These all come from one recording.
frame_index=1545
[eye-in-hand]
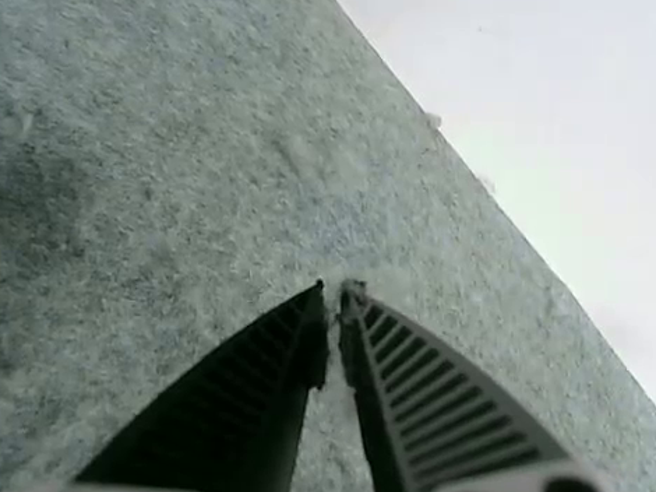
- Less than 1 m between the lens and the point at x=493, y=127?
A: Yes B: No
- A: Yes
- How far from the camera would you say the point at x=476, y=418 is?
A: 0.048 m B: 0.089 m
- B: 0.089 m
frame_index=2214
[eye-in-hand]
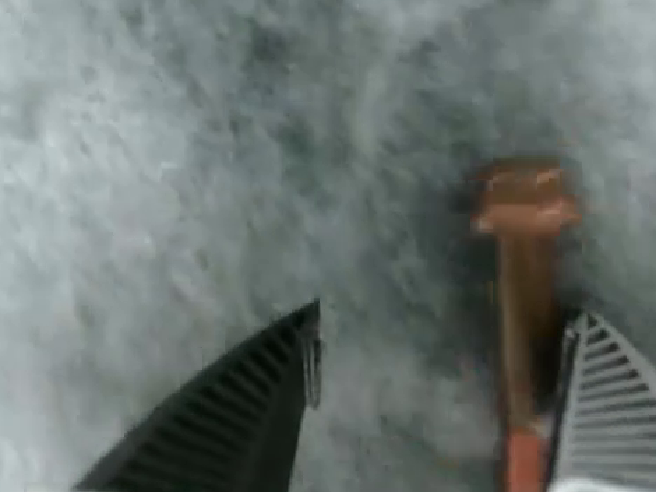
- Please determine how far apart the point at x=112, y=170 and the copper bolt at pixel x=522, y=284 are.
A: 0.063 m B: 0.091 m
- B: 0.091 m
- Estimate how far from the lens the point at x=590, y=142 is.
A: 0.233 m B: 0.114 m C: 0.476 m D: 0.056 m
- B: 0.114 m
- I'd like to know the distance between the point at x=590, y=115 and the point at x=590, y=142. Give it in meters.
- 0.005 m
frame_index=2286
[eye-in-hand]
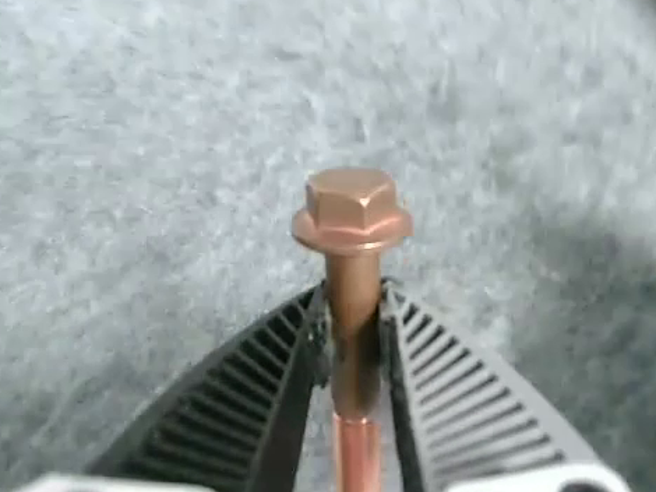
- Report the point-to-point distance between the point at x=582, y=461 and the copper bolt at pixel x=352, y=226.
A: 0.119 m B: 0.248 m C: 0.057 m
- C: 0.057 m
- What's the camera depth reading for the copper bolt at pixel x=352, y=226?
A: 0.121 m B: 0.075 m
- A: 0.121 m
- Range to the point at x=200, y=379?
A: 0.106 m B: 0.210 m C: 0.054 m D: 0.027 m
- A: 0.106 m
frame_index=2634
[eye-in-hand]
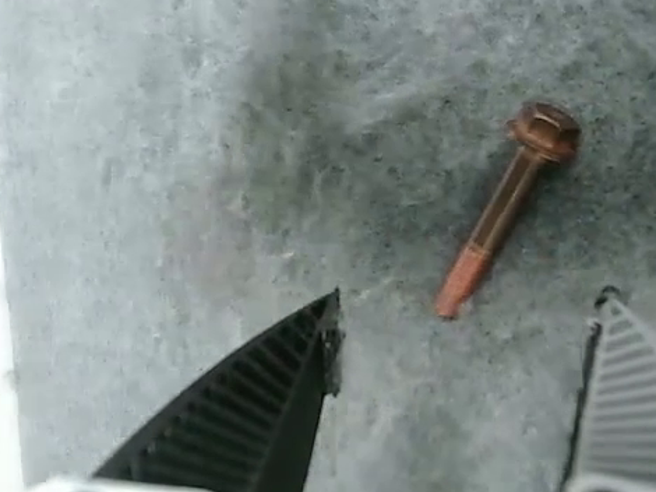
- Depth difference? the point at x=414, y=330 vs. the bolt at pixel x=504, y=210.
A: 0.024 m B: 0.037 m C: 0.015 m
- B: 0.037 m
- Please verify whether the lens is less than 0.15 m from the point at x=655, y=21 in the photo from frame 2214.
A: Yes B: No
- A: Yes
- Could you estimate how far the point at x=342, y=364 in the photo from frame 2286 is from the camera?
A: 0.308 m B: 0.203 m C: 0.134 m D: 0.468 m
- C: 0.134 m
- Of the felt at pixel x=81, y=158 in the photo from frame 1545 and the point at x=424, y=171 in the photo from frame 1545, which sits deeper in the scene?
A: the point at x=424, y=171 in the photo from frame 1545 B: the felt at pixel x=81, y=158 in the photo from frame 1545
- A: the point at x=424, y=171 in the photo from frame 1545
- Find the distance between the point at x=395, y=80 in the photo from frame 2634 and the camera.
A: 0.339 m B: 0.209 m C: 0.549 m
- B: 0.209 m
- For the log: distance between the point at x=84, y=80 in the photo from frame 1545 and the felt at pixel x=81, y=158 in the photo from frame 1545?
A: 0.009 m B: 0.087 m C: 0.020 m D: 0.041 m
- D: 0.041 m
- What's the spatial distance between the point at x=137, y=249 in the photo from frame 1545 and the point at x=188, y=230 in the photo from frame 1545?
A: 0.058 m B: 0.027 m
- B: 0.027 m
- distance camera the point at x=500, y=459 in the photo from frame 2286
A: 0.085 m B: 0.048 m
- A: 0.085 m
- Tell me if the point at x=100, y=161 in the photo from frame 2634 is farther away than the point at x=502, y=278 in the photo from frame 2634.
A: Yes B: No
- A: Yes
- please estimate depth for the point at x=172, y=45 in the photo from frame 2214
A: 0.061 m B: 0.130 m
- B: 0.130 m
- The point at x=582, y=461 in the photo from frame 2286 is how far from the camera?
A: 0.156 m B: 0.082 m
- B: 0.082 m
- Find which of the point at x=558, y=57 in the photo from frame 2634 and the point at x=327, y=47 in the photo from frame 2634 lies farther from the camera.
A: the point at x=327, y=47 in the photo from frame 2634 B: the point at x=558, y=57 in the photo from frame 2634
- A: the point at x=327, y=47 in the photo from frame 2634
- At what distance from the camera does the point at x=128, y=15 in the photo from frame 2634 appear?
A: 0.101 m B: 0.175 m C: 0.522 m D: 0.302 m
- D: 0.302 m
